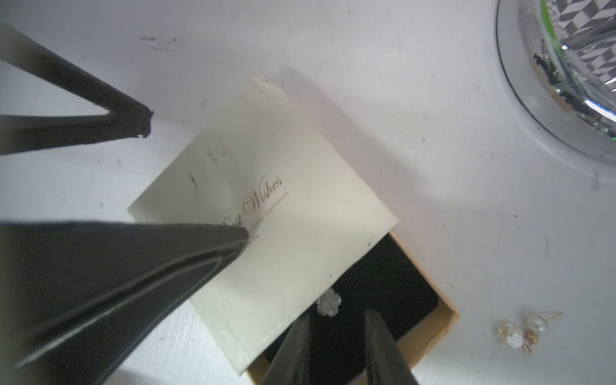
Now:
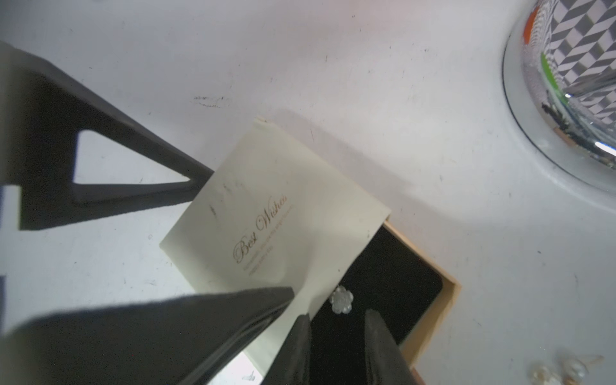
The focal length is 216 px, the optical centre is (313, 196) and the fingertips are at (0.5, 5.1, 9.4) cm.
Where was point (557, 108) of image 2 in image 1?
[550, 61]
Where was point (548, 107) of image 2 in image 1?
[540, 59]
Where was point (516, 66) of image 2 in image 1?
[512, 10]
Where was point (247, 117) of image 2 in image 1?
[207, 65]
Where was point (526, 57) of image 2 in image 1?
[524, 0]
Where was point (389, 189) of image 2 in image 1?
[369, 152]
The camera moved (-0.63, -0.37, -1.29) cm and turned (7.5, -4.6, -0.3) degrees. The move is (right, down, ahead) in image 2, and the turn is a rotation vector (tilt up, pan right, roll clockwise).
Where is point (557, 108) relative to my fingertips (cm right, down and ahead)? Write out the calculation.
Match in image 1: (550, 61)
Lens distortion: small, but non-square pixels can throw off triangulation
Depth by eye: about 11.5 cm
Right of the camera: about 13.0 cm
Down from the camera: about -4.4 cm
From the fingertips = (right, down, depth) - fingertips = (13.0, -4.4, 11.5) - (0.5, 5.1, 9.4) = (12.5, -9.5, 2.1) cm
If I closed now, would that point be between the fingertips? no
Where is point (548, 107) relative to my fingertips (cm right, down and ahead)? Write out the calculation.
Match in image 1: (540, 59)
Lens distortion: small
Without the rotation = (540, 59) rotated by (-7.5, 4.6, 0.3) degrees = (561, 87)
Parallax in y = 87 - 107 = -20 px
Pixels from centre = 87 - 196 = -109 px
Depth = (focal length * move down - pixels from centre * move ahead) / parallax = (216 * (-0.37) - (-109) * (-1.29)) / (-20) = (-79.92 - 140.61) / (-20) = -220.53 / (-20) = 11.0 cm
Right of the camera: about 12.0 cm
Down from the camera: about -4.3 cm
From the fingertips = (right, down, depth) - fingertips = (12.0, -4.3, 11.0) - (0.5, 5.1, 9.4) = (11.5, -9.4, 1.6) cm
If I closed now, would that point be between the fingertips? no
